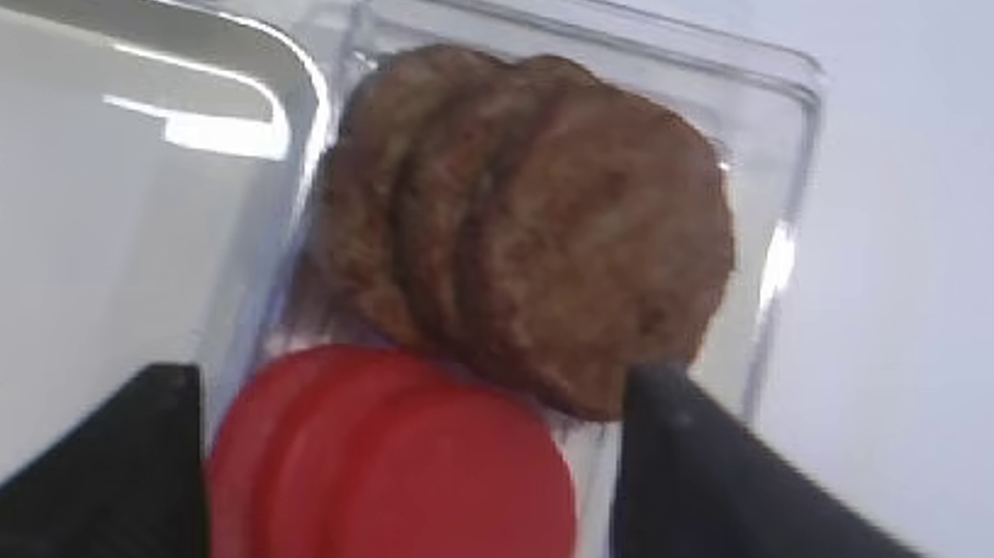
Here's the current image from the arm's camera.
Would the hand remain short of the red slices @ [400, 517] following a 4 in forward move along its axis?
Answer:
yes
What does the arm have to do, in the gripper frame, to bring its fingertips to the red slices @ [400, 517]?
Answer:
0.1 in left, 4.7 in down, 6.0 in forward
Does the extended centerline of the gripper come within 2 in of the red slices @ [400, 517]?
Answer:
no
